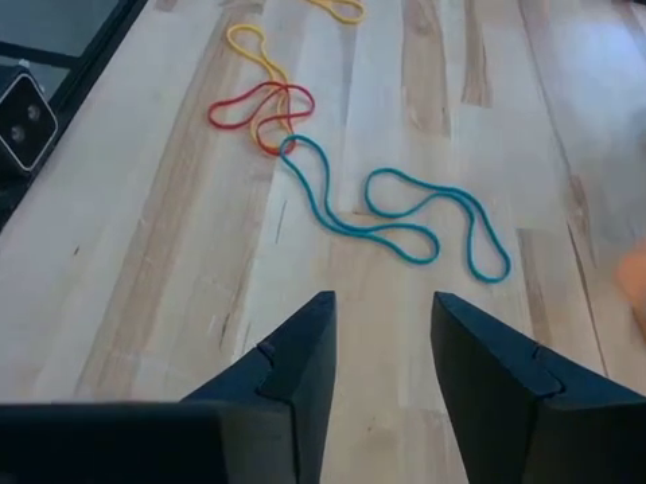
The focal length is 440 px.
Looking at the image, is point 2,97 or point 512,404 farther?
point 2,97

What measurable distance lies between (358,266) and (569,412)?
220 mm

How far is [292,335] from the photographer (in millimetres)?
80

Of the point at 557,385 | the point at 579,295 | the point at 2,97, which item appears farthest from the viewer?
the point at 579,295

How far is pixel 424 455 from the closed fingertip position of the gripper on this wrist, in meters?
0.147

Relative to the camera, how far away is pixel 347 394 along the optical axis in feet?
0.757

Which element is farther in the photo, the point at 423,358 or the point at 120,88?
the point at 120,88

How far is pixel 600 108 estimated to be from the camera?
0.403 metres

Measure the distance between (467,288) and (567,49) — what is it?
34.4cm

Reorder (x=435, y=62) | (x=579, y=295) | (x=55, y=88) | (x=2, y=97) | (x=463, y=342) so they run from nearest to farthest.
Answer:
(x=463, y=342) → (x=2, y=97) → (x=579, y=295) → (x=55, y=88) → (x=435, y=62)

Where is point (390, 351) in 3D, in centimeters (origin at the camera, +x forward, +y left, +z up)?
(24.7, -3.9, -6.2)

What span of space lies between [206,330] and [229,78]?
0.681 feet

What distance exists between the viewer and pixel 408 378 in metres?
0.240

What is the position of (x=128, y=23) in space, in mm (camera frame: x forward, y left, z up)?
(366, 159, 179)

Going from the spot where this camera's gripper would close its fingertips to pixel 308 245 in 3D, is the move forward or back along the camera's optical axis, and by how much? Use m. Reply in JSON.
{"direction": "forward", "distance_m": 0.169}

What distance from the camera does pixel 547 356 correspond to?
7.0cm

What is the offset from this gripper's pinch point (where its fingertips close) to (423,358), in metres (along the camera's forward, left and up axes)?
(0.138, -0.040, -0.048)

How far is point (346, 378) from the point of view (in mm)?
236

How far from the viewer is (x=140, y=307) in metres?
0.242

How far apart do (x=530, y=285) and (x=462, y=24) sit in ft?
1.000

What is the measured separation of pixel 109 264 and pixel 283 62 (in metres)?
0.219

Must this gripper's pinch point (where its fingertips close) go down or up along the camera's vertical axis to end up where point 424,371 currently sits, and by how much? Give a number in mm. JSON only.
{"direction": "down", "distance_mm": 55}

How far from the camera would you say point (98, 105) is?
12.38 inches

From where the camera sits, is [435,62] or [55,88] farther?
[435,62]

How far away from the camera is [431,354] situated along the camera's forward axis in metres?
0.249

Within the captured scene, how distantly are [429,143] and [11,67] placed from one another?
272mm

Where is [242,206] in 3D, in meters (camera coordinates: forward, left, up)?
(0.286, 0.051, 0.023)
